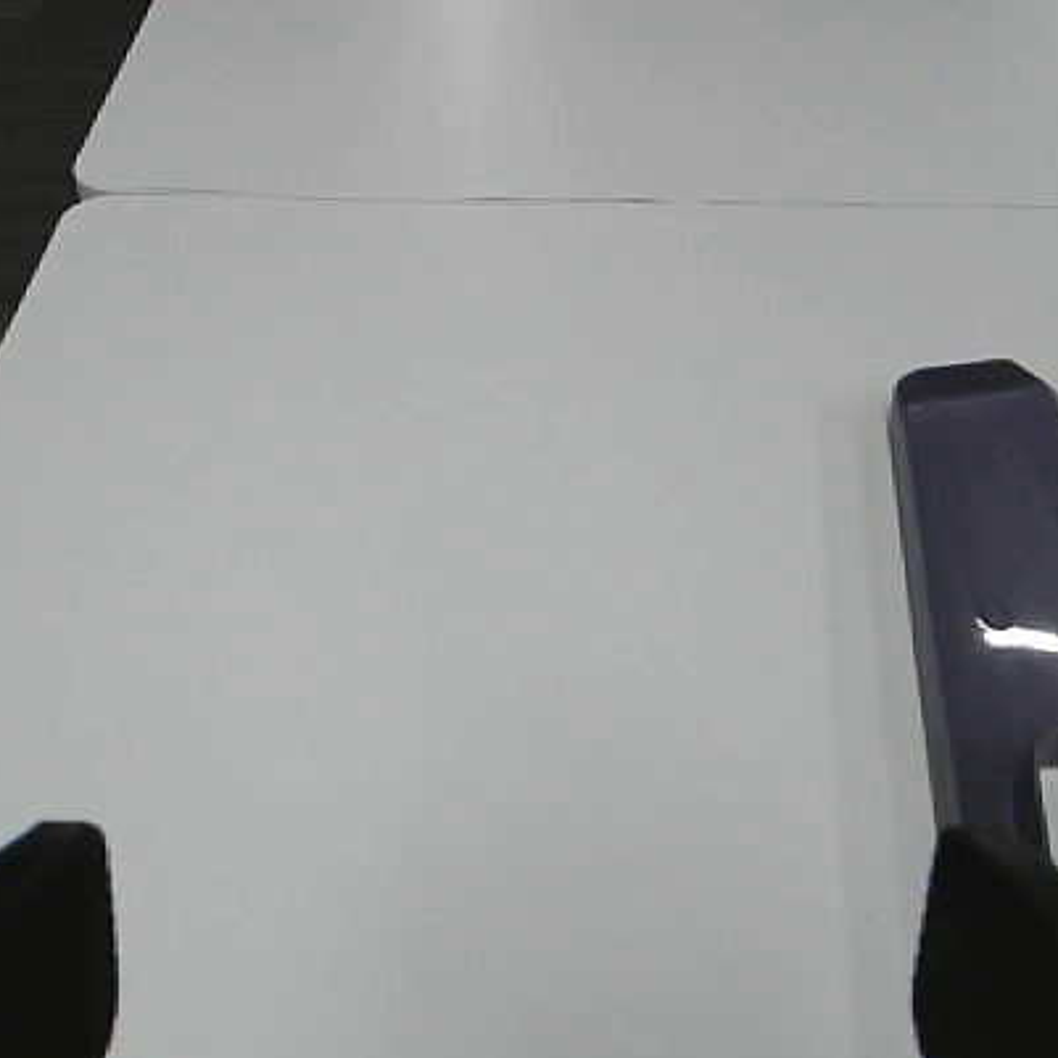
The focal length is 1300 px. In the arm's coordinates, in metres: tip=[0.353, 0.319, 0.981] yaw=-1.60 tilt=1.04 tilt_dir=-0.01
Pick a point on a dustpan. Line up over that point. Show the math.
Dustpan: at (1043, 597)
Spot straight below the gripper: below the picture
Gap right in the picture: about 0.183 m
Gap up in the picture: about 0.229 m
Picture right, in the arm's axes = (cos(yaw), sin(yaw)) = (cos(-1.60), sin(-1.60)) = (-0.029, -1.000)
Picture up, in the arm's axes = (-sin(yaw), cos(yaw)) = (1.000, -0.029)
Move = gap right * picture right + gap up * picture up = 0.183 * (-0.029, -1.000) + 0.229 * (1.000, -0.029) = (0.224, -0.190) m
New position = tip + move = (0.353, 0.319) + (0.224, -0.190) = (0.577, 0.129) m
Length of the move = sqrt(0.224^2 + (-0.190)^2) = 0.294 m
Lined up before the move (within 0.02 m)? 0.294 >= 0.02, so no
